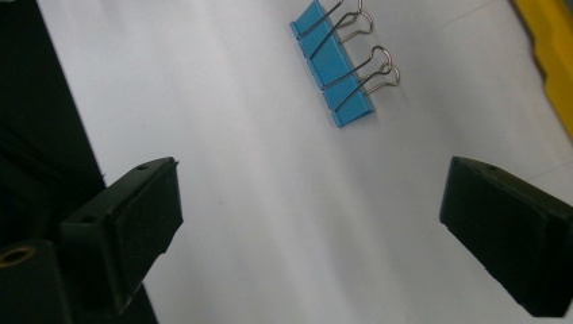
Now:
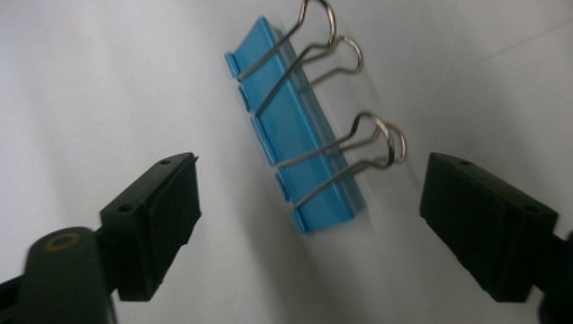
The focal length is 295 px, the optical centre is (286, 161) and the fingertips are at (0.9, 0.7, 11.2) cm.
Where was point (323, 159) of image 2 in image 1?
[352, 78]
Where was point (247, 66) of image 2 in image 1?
[304, 30]
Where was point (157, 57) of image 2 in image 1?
[244, 25]
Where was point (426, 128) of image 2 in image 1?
[411, 64]
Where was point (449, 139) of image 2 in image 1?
[425, 69]
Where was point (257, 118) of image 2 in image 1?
[310, 60]
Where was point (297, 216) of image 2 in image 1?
[335, 117]
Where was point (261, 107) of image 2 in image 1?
[313, 54]
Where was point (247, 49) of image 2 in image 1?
[305, 19]
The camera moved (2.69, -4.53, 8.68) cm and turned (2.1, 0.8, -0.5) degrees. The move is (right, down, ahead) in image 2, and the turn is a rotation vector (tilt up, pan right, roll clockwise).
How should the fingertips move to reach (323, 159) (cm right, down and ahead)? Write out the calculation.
Same point in image 1: (352, 78)
Lens distortion: small
Corrected for the turn = (352, 78) rotated by (-2.1, -0.8, 0.5) degrees = (348, 90)
Disparity in y = 90 - 159 = -69 px
Pixels from centre = 90 - 161 = -71 px
Depth = (focal length × move down - pixels from centre × move ahead) / disparity = (295 × (-4.53) - (-71) × 8.68) / (-69) = (-1336.35 - (-616.28)) / (-69) = -720.07 / (-69) = 10.4 cm
Right of the camera = (x - centre x) × depth / focal length = (323 - 286) × 10.4 / 295 = 1.3 cm
Down from the camera = (y - centre y) × depth / focal length = (159 - 161) × 10.4 / 295 = -0.1 cm
From the fingertips = (right, down, depth) - fingertips = (1.3, -0.1, 10.4) - (0.9, 0.7, 11.2) = (0.4, -0.8, -0.8) cm
Between the fingers? yes
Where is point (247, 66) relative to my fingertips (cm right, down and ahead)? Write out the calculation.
Same point in image 1: (304, 30)
Lens distortion: small
Corrected for the turn = (304, 30) rotated by (-2.1, -0.8, 0.5) degrees = (301, 43)
Disparity in x = 301 - 247 = 54 px
Pixels from centre = 301 - 286 = 15 px
Depth = (focal length × move right - pixels from centre × move ahead) / disparity = (295 × 2.69 - 15 × 8.68) / 54 = (793.55 - 130.2) / 54 = 663.35 / 54 = 12.3 cm
Right of the camera = (x - centre x) × depth / focal length = (247 - 286) × 12.3 / 295 = -1.6 cm
Down from the camera = (y - centre y) × depth / focal length = (66 - 161) × 12.3 / 295 = -4.0 cm
From the fingertips = (right, down, depth) - fingertips = (-1.6, -4.0, 12.3) - (0.9, 0.7, 11.2) = (-2.5, -4.7, 1.1) cm
Between the fingers? no
